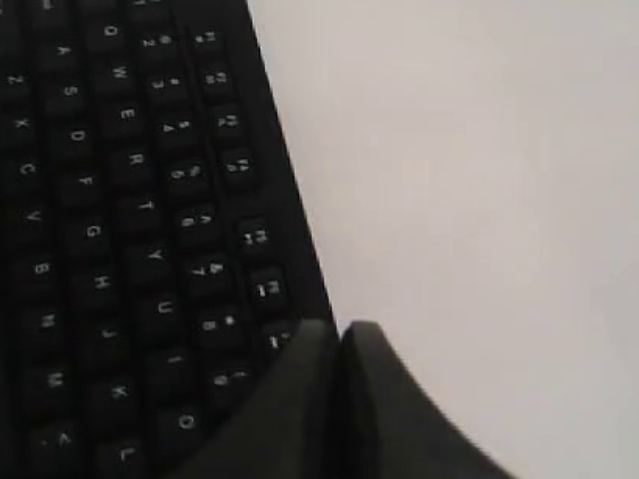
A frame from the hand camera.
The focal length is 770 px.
| the keyboard seen at (102, 266) left-right relation to gripper | left |
| the keyboard seen at (102, 266) approach-axis distance ahead of gripper (centimetres) | 14.1 |
